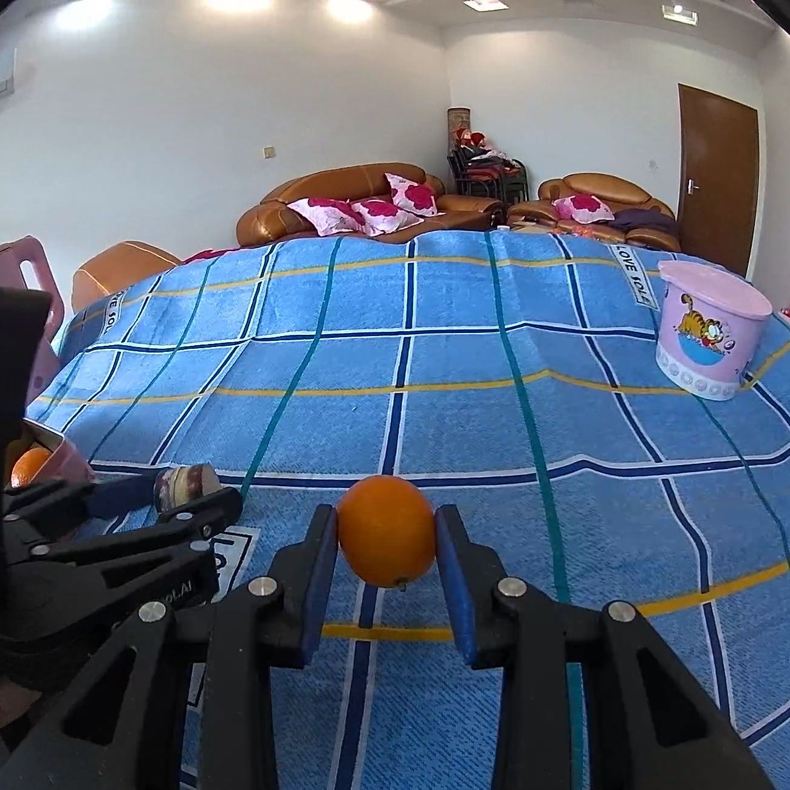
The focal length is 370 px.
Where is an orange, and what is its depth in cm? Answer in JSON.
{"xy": [386, 525], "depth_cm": 11.3}
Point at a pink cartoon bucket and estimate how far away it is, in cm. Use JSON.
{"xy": [690, 352], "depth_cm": 20.2}
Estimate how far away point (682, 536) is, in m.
0.13
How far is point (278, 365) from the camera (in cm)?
28.8
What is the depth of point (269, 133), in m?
2.03
